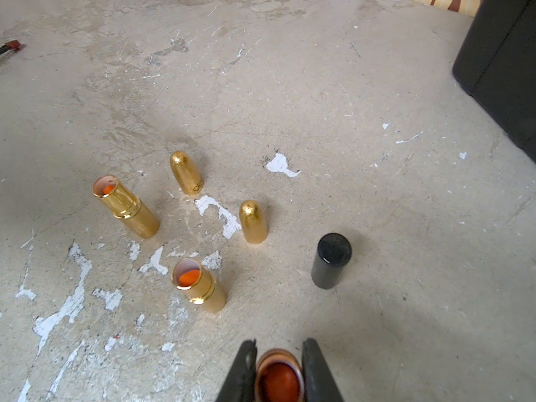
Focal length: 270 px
Give me a length estimate for the lipstick tube at (x=121, y=201). Answer: 2.3 inches
Report the point-to-point distance between the small grey cylinder at (x=334, y=248) and the lipstick tube at (x=121, y=201). Answer: 5.5 inches
